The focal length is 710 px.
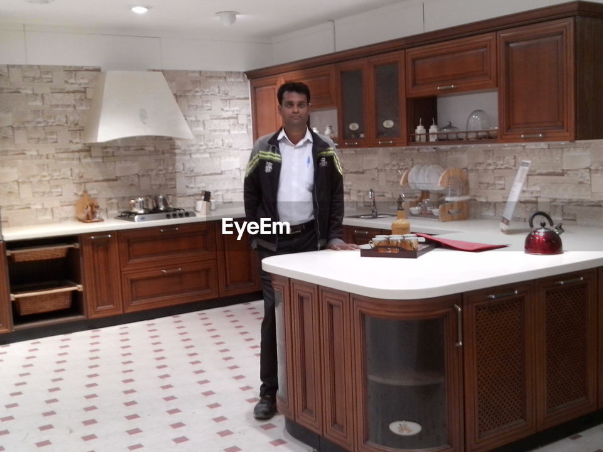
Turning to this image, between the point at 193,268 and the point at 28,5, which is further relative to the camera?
the point at 193,268

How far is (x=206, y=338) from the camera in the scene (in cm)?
549

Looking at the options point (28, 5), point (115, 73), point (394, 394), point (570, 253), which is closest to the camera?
point (394, 394)

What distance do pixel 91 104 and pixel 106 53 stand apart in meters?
0.51

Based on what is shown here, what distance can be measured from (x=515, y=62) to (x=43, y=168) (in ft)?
13.3

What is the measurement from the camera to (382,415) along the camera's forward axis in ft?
9.43

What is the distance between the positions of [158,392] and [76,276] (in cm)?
207

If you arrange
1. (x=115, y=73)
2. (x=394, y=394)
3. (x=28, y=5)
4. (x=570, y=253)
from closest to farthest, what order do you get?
(x=394, y=394) → (x=570, y=253) → (x=28, y=5) → (x=115, y=73)

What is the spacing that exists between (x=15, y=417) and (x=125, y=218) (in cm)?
248

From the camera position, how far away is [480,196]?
5.26 m

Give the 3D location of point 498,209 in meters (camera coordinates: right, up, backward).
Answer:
(1.44, 0.12, -5.14)

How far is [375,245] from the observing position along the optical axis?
344cm

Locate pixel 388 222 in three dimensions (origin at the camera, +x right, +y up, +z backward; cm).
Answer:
(64, 3, -520)

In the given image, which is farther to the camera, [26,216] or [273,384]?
[26,216]

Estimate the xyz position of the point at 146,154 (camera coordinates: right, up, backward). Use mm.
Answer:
(-1466, 676, -6767)

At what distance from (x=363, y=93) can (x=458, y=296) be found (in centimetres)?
319

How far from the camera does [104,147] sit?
257 inches

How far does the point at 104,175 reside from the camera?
6.53 m

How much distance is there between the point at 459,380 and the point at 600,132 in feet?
7.08

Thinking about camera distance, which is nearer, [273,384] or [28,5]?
[273,384]

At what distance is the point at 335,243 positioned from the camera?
3723 millimetres

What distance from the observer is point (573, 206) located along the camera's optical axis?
4522 mm

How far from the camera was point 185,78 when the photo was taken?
6935 mm
